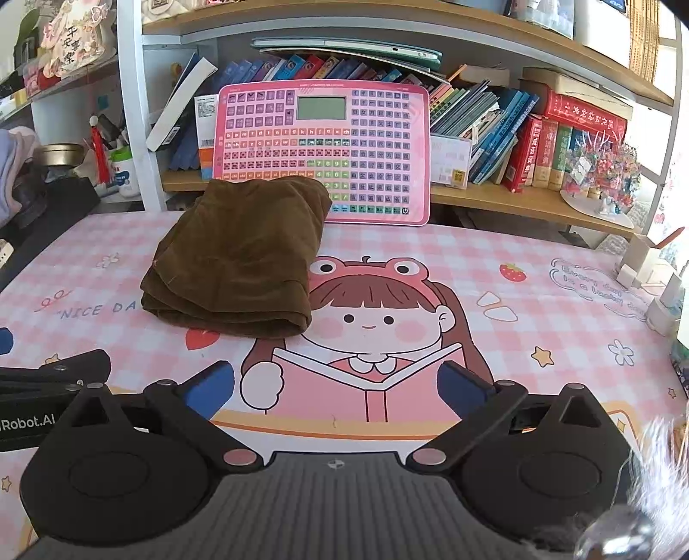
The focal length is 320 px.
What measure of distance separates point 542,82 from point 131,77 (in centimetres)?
68.4

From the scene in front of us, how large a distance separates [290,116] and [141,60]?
27.3cm

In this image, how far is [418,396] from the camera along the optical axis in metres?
0.23

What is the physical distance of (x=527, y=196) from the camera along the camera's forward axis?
0.47 meters

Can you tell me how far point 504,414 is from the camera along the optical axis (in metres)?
0.07

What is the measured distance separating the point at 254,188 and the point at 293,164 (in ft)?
0.31

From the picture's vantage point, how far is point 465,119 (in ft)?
1.41

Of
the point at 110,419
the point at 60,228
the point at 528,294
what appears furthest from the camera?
the point at 60,228

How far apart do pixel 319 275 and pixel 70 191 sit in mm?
563

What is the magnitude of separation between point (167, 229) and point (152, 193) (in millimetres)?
106

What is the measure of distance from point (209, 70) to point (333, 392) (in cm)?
45.7

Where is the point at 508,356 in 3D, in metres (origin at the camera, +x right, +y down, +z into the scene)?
(0.159, 0.062, 0.257)

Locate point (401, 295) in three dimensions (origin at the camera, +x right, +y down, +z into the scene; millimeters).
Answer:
(69, 8, 324)

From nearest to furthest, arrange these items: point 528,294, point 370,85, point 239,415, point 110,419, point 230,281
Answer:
point 110,419, point 239,415, point 230,281, point 528,294, point 370,85

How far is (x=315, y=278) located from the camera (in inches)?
13.56

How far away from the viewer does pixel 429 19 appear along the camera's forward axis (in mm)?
341

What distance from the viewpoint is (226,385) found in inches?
4.58

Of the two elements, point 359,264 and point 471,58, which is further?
point 471,58

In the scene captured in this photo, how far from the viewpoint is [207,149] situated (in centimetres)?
44.9

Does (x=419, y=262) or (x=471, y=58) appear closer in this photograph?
(x=419, y=262)

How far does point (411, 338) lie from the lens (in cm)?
27.6

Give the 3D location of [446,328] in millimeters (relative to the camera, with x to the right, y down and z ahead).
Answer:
(105, 38, 286)

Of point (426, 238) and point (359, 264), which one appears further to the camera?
point (426, 238)
